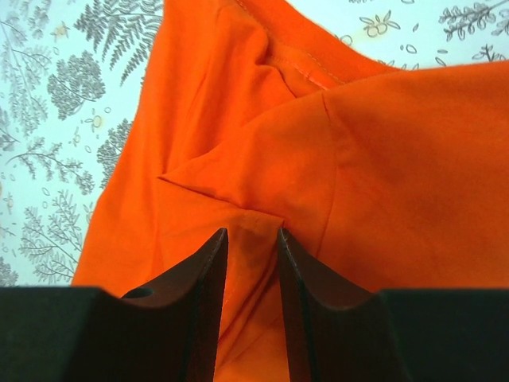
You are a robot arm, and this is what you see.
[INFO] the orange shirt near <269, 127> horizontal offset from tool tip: 0.8 cm right.
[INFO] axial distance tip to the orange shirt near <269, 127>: 3.7 cm.
